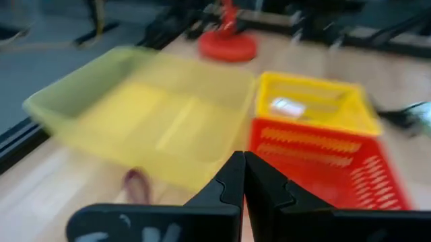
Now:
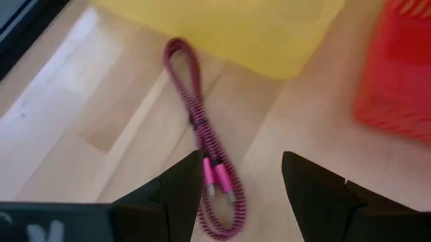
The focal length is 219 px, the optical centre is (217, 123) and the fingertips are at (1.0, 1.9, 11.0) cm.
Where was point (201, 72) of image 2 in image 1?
[150, 190]
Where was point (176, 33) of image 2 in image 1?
[132, 165]
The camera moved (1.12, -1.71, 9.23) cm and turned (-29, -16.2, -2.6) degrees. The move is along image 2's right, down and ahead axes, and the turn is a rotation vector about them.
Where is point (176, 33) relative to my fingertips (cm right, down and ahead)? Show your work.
Match in image 1: (132, 165)
Lens distortion: small
Without the rotation = (132, 165) rotated by (29, 16.2, 2.6) degrees = (198, 49)
Parallax in x = 198 - 176 = 22 px
Pixels from centre = 198 - 217 = -19 px
Depth = (focal length · move right - pixels from centre · move ahead) / parallax = (219 · 1.12 - (-19) · 9.23) / 22 = (245.28 - (-175.37)) / 22 = 420.65 / 22 = 19.1 cm
Right of the camera = (x - centre x) · depth / focal length = (176 - 217) · 19.1 / 219 = -3.6 cm
Down from the camera = (y - centre y) · depth / focal length = (33 - 123) · 19.1 / 219 = -7.8 cm
From the fingertips = (right, down, depth) - fingertips = (-3.6, -7.8, 19.1) - (1.0, 1.9, 11.0) = (-4.6, -9.7, 8.1) cm
Between the fingers? no
